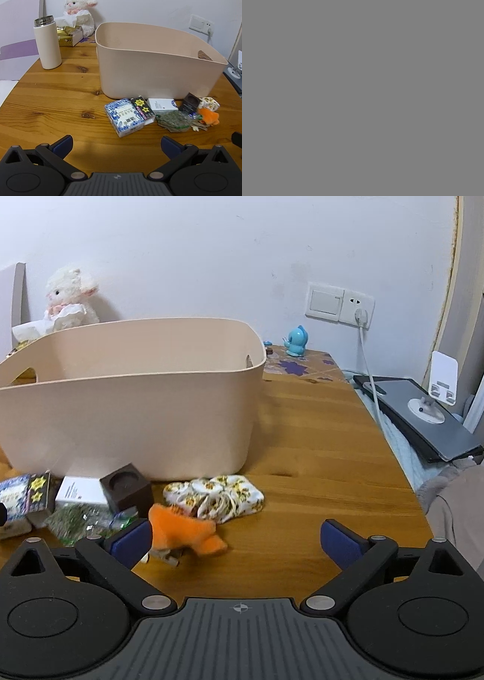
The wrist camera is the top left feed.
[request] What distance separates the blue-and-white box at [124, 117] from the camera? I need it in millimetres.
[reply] about 216 mm
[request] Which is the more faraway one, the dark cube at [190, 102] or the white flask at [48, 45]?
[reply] the white flask
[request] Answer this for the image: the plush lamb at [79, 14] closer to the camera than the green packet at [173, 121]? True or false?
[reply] false
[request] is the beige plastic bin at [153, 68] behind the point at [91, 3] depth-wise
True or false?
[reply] false
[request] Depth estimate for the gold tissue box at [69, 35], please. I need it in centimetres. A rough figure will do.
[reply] about 44 cm
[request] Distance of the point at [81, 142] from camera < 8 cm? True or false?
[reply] false
